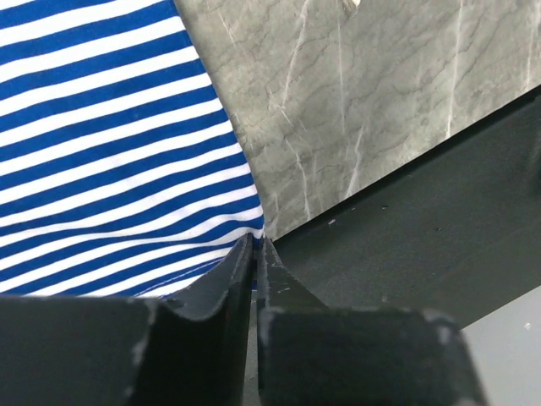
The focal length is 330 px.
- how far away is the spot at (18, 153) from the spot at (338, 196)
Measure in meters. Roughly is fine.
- 0.13 m
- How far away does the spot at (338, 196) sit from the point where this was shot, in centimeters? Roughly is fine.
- 16 cm
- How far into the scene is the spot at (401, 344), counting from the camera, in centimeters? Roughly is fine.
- 3 cm
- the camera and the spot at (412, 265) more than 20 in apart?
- No
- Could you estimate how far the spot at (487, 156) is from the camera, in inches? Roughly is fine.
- 6 in
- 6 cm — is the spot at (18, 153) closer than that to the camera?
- No
